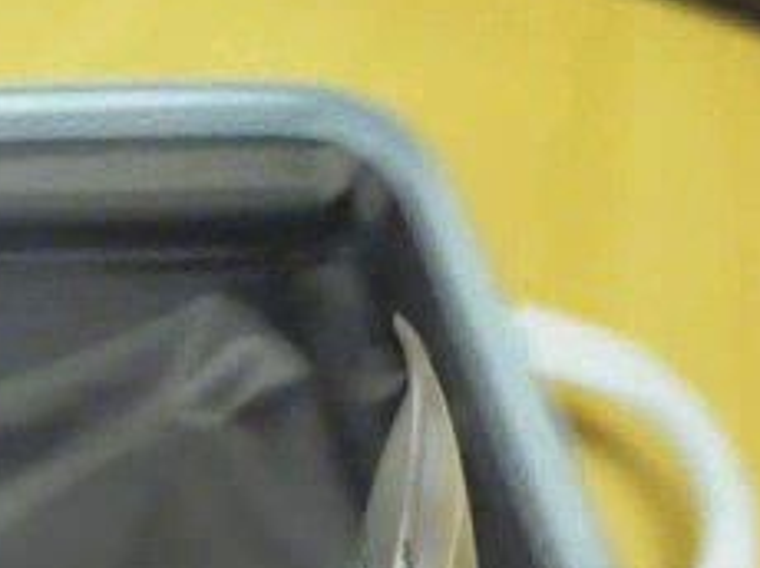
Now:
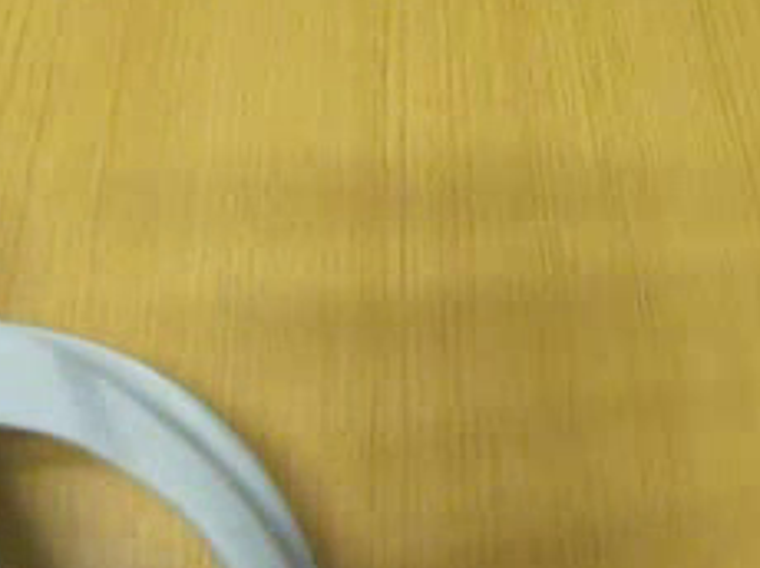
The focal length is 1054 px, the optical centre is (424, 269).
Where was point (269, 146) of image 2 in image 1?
[668, 298]
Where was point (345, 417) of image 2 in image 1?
hidden
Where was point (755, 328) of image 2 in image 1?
out of view
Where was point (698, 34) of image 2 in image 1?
out of view
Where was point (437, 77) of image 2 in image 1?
out of view
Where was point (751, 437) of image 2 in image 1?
out of view
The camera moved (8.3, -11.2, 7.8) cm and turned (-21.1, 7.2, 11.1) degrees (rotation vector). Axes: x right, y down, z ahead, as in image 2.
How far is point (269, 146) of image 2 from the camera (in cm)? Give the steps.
Match in image 1: (668, 298)
Lens distortion: too large to triangulate
Depth ≈ 33.2 cm
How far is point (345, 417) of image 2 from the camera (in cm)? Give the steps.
Match in image 1: hidden, so can't triangulate
Depth ≈ 29.6 cm
